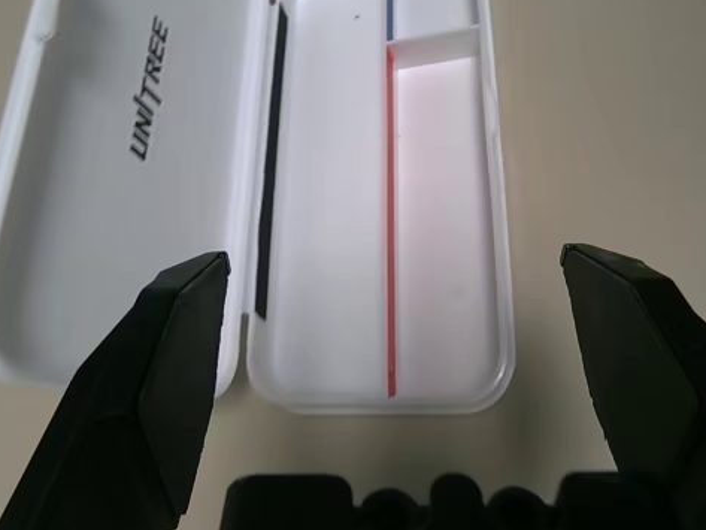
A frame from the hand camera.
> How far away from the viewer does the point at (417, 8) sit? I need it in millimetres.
Along the camera's viewing axis, the point at (417, 8) is 236 mm out.
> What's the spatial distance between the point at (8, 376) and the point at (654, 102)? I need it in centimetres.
Going straight from the point at (8, 376) to the point at (654, 102) covers 21.0 cm.
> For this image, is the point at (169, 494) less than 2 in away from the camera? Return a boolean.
false
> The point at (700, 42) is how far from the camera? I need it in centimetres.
The point at (700, 42) has a depth from the camera of 20.0 cm.
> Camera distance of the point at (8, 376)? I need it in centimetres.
The point at (8, 376) appears at a camera distance of 13.4 cm.
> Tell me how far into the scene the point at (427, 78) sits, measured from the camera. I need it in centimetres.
The distance between the lens and the point at (427, 78) is 22.4 cm.
